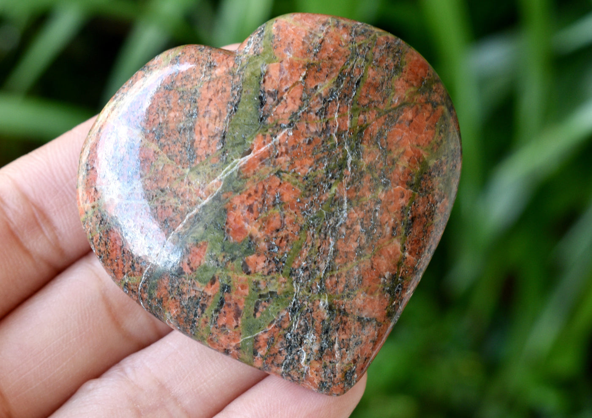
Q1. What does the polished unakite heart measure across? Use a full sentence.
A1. The real-world width of the polished unakite heart is close to 0.055 m.

